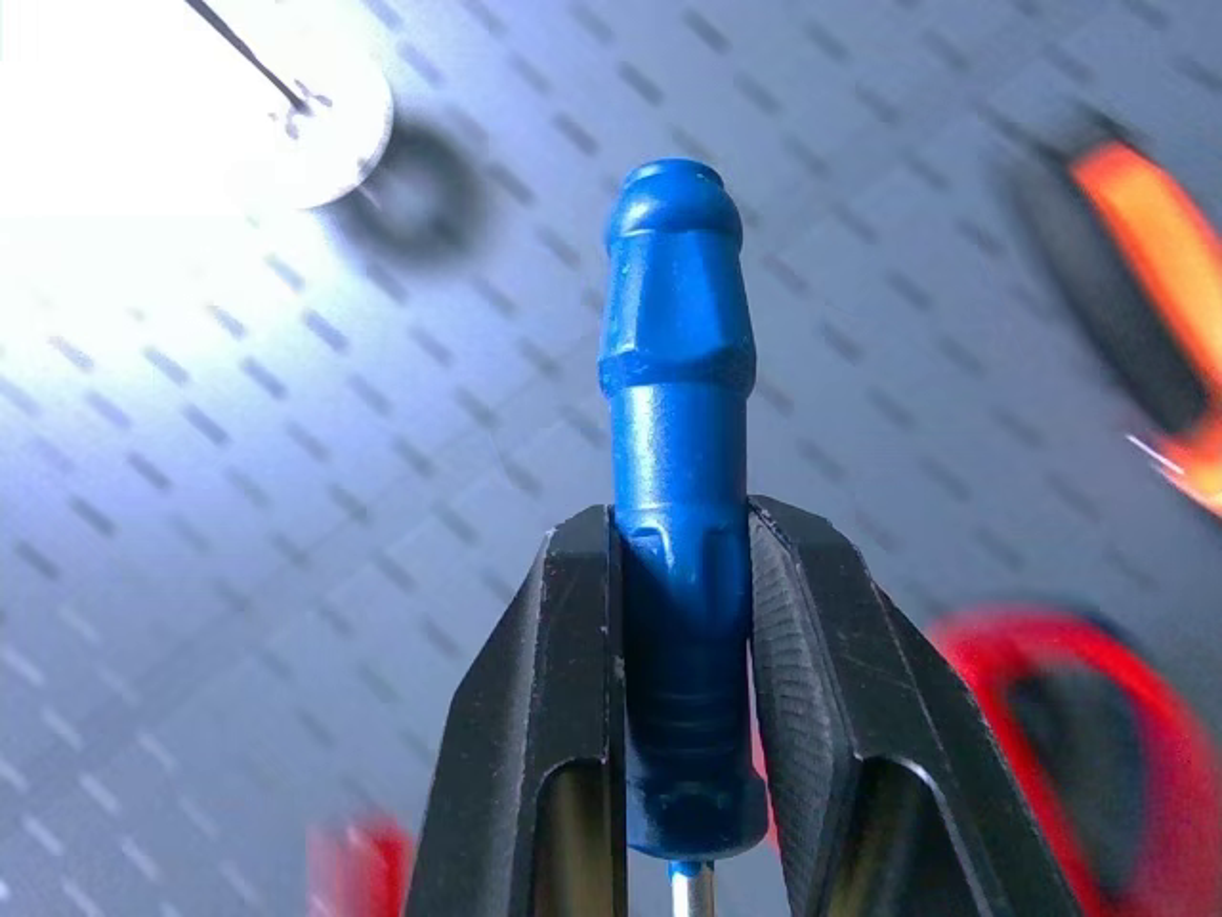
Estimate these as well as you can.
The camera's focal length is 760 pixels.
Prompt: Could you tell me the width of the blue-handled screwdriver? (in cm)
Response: 1.7 centimetres

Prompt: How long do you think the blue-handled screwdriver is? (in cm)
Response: 9.1 centimetres

